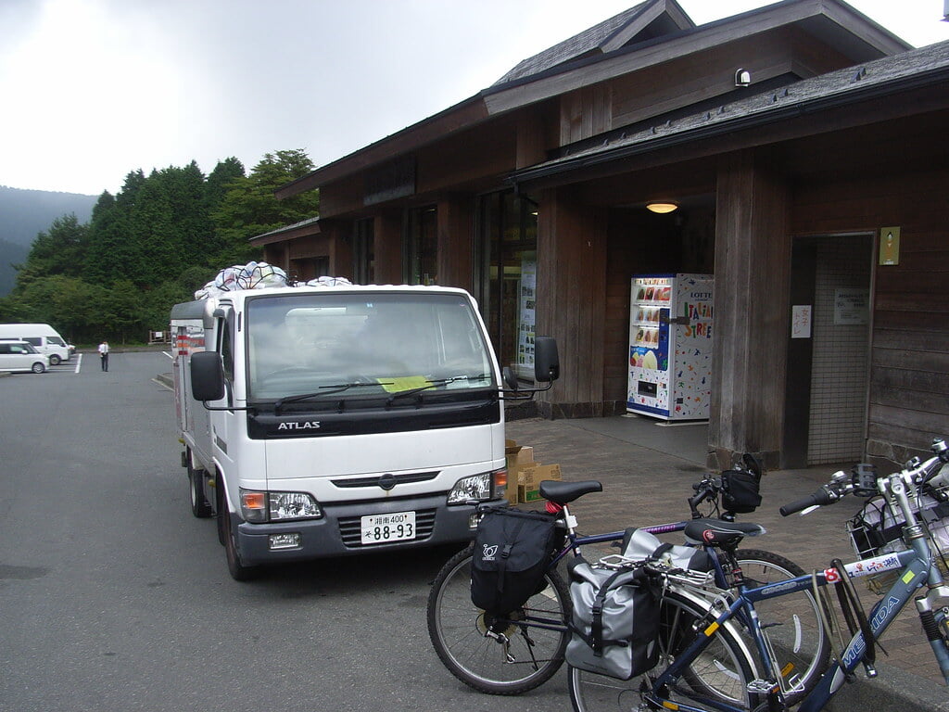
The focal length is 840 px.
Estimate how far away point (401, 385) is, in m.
5.719
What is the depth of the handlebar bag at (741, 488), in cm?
357.4
